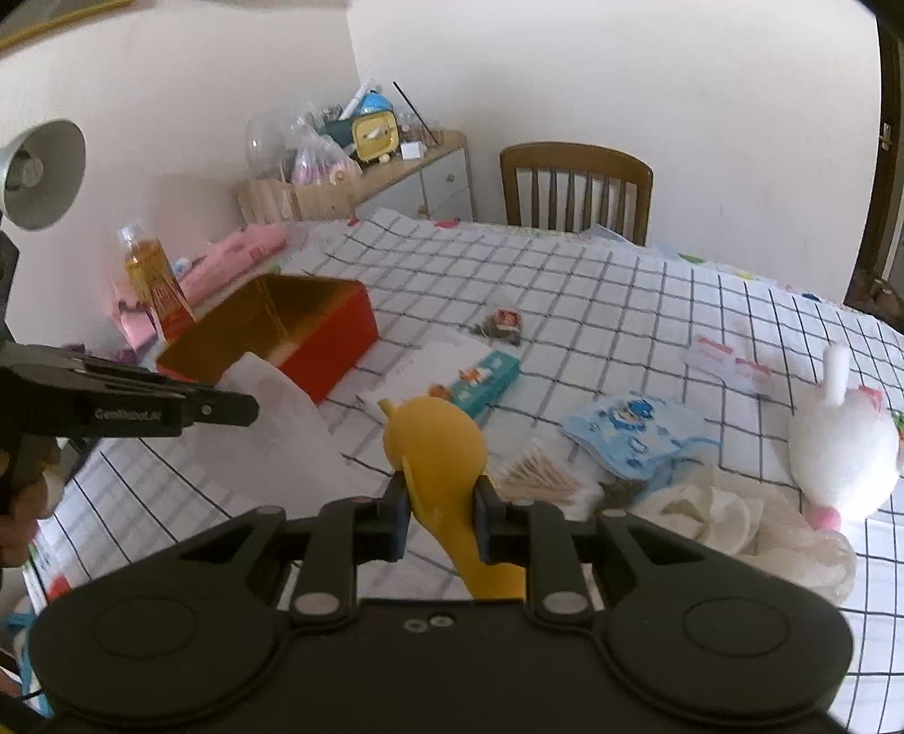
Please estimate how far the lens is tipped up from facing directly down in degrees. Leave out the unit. 50
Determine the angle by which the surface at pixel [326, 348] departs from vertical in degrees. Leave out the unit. 1
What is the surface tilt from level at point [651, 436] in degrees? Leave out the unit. 8
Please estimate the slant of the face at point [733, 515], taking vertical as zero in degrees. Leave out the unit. 69
